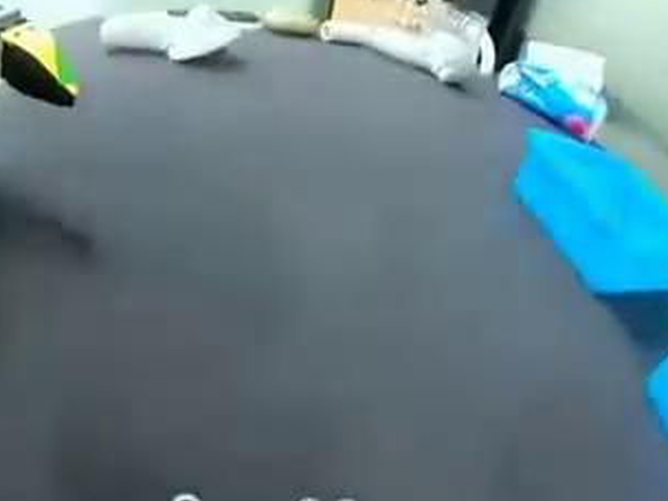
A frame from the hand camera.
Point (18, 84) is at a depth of 6.9 inches.
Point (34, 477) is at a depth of 4.4 inches.
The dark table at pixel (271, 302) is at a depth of 7.7 inches.
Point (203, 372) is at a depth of 6.3 inches.
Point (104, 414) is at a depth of 5.4 inches.
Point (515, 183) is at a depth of 13.6 inches.
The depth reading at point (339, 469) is 5.8 inches.
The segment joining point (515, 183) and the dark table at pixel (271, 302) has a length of 9.4 inches.
